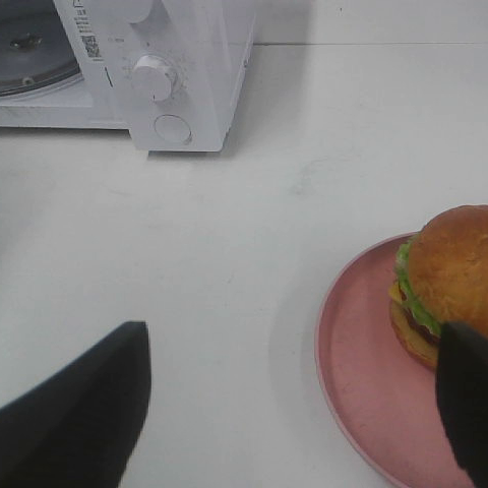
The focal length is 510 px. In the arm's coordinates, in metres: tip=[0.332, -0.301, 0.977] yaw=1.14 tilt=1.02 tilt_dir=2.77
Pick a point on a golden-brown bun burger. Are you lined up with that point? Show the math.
Golden-brown bun burger: at (483, 280)
Going straight down, the gripper lands: below the image
Error right in the image ≈ 0.102 m
Error up in the image ≈ 0.111 m
Image right, in the arm's axes = (cos(yaw), sin(yaw)) = (cos(1.14), sin(1.14)) = (0.418, 0.909)
Image up, in the arm's axes = (-sin(yaw), cos(yaw)) = (-0.909, 0.418)
Move = error right × image right + error up × image up = 0.102 × (0.418, 0.909) + 0.111 × (-0.909, 0.418) = (-0.058, 0.139) m
New position = tip + move = (0.332, -0.301) + (-0.058, 0.139) = (0.274, -0.162) m
Distance to move = √((-0.058)² + 0.139²) = 0.151 m
Lined up (within 0.02 m)? 0.151 ≥ 0.02, so no
